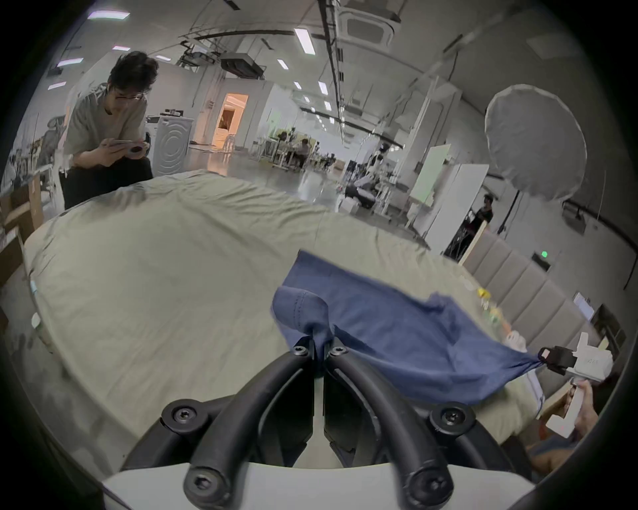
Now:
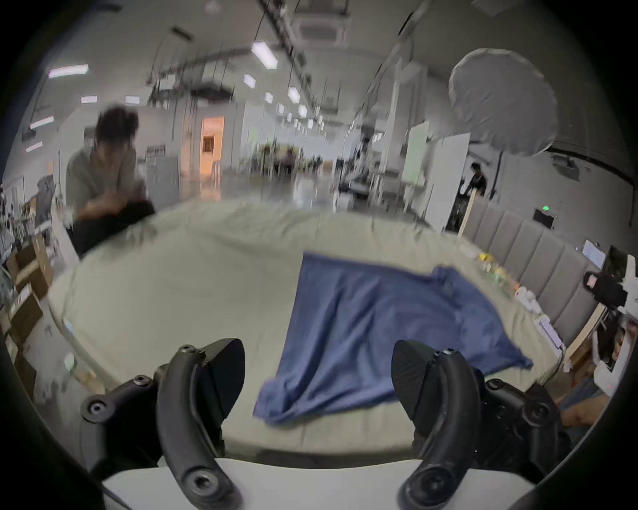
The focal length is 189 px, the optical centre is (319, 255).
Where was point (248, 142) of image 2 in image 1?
[266, 124]
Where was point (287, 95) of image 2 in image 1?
[318, 86]
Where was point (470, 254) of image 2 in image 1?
[469, 287]
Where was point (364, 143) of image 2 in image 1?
[381, 152]
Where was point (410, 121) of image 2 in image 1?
[431, 140]
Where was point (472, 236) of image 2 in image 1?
[472, 269]
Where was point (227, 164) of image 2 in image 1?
[241, 142]
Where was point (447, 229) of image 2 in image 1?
[445, 255]
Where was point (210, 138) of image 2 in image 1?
[230, 112]
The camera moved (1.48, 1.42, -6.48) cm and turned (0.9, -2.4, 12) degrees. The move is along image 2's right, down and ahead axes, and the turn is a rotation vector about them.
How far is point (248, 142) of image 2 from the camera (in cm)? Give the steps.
In image 1: (266, 124)
Lens distortion: too large to triangulate
Depth ≈ 609.5 cm
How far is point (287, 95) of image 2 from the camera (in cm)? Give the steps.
In image 1: (318, 86)
Lens distortion: too large to triangulate
Depth ≈ 570.9 cm
